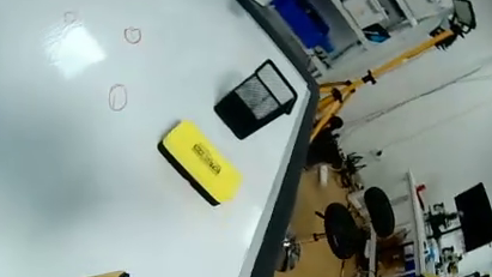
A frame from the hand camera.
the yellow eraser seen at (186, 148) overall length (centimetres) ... 11.2
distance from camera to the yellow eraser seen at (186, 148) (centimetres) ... 28.4
